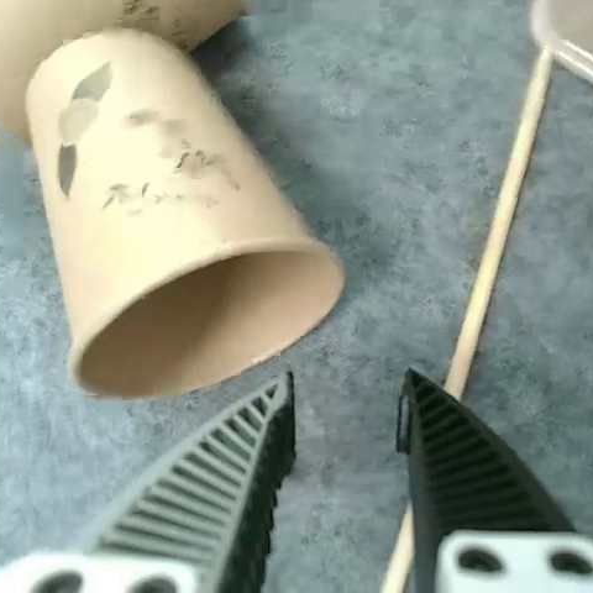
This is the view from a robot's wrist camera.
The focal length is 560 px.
How far does the plain tan paper cup near (204,299) extend at its longest, in mm? Format: JSON
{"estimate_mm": 91}
For my lab report, what is the width of the plain tan paper cup near (204,299), in mm? Format: JSON
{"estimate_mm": 51}
distance camera the plain tan paper cup near (204,299)
Give it in mm. Format: JSON
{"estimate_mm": 159}
